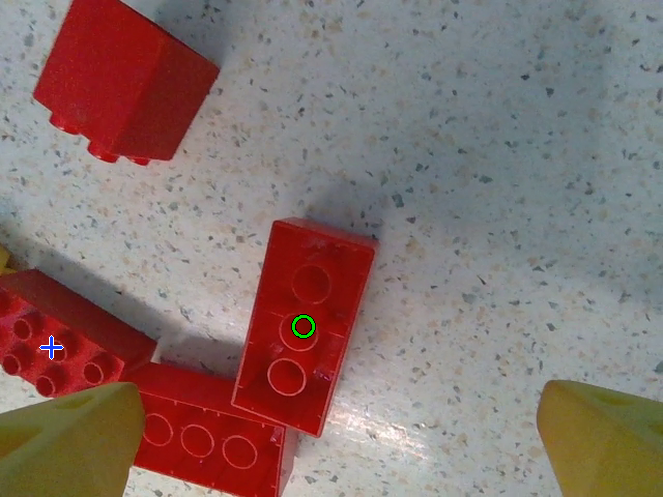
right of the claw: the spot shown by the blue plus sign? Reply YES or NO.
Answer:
NO
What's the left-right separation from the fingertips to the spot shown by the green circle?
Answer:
1.1 centimeters to the left
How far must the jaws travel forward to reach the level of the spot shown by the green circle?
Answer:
Approximately 3.5 centimeters
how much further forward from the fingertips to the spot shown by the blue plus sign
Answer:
Approximately 4.8 centimeters
